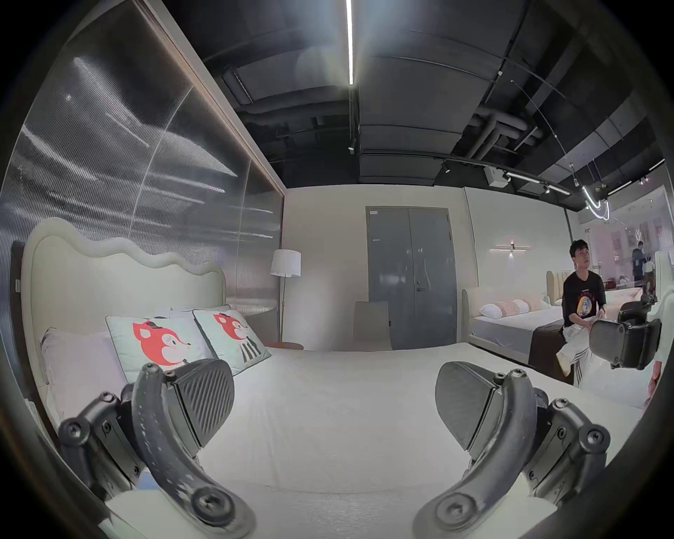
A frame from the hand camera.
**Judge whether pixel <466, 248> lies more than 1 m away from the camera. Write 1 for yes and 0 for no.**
1

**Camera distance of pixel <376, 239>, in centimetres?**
~307.6 cm.

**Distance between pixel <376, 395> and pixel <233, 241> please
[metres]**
~1.826 m.

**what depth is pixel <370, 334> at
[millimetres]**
~2008 mm.

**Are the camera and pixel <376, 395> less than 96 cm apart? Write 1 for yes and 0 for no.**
1

